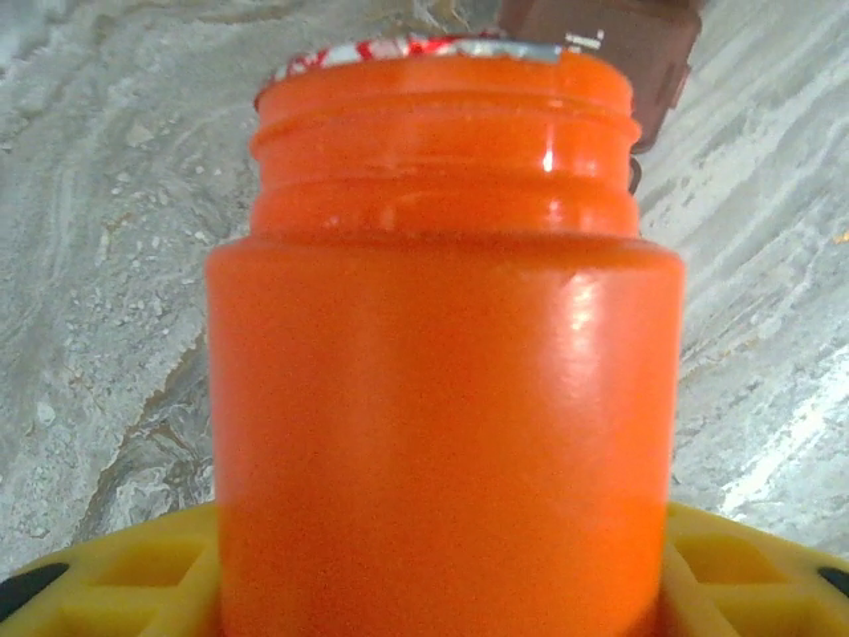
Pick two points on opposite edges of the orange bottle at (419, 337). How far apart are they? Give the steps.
Actual size ≈ 5.2 cm
Endpoints: (210, 337), (678, 337)
Size in the image = 678 − 210 = 468 px
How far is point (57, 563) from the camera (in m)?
0.062
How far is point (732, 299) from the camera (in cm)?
12.7
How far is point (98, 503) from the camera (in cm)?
21.6
